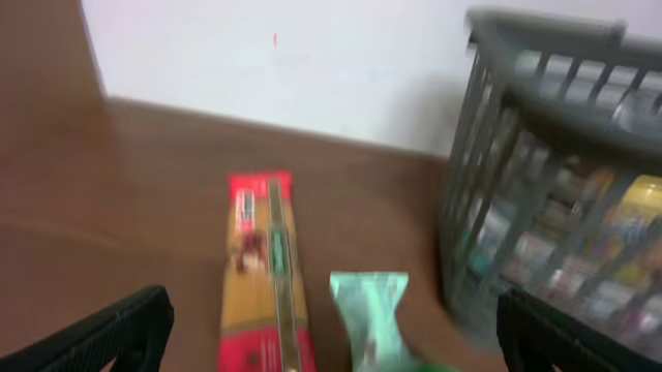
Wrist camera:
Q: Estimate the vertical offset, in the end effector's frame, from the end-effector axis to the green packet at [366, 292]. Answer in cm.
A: down by 17.5 centimetres
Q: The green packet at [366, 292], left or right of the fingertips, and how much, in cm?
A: right by 3.4 centimetres
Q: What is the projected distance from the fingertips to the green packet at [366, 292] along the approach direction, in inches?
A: approximately 7.4 inches
